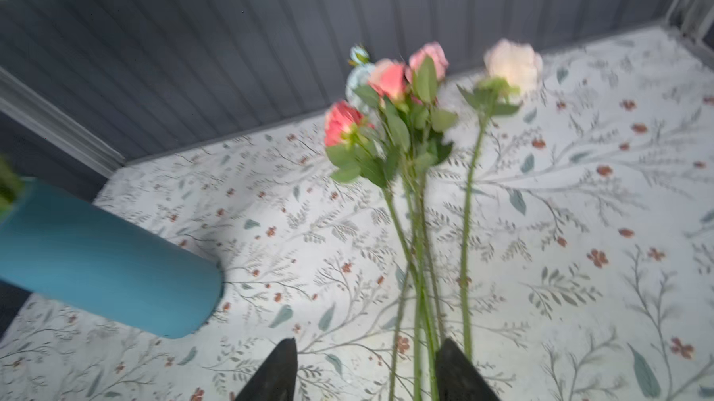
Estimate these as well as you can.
Which direction in the camera image, left or right, would you advise sending the gripper so it ends up farther from the blue vase?
Options: left | right
right
Sweeping the leaf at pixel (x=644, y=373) away from the blue vase means moving it which way in the image, right or left?
Options: right | left
right
Would rotating the camera to the right push the leaf further from the centre of view?
Options: yes | no
no
